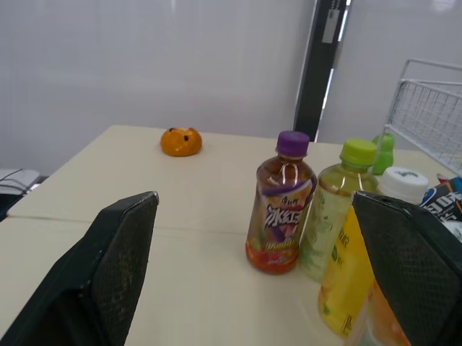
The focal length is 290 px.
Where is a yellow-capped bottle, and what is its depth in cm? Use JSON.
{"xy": [347, 176], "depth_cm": 26.7}
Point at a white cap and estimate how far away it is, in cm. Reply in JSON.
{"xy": [405, 184], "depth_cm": 19.7}
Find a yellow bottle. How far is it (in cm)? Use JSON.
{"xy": [349, 279], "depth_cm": 23.3}
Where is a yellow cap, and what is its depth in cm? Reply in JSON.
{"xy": [358, 151], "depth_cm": 25.6}
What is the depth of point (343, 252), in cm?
23.4
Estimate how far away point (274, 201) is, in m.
0.28
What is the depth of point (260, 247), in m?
0.30
